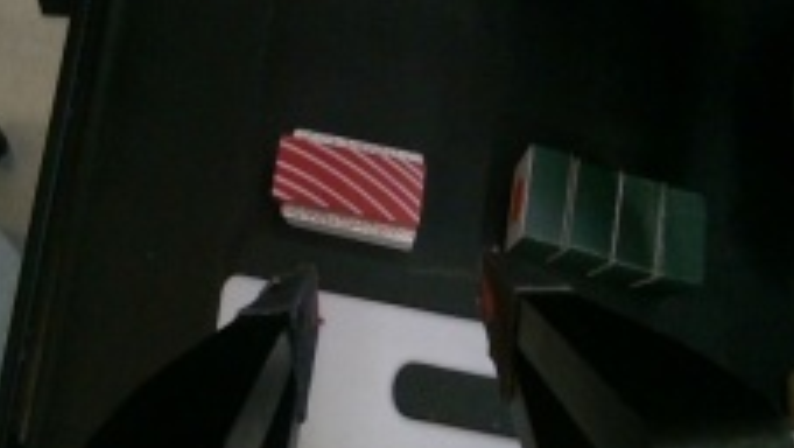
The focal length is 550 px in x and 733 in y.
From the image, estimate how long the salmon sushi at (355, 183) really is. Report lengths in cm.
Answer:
7.5
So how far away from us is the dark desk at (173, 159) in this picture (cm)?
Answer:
31.4
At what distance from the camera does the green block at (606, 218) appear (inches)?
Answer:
10.7
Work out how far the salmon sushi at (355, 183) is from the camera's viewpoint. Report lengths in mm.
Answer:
283
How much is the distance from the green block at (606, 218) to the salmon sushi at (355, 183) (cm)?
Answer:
12.6
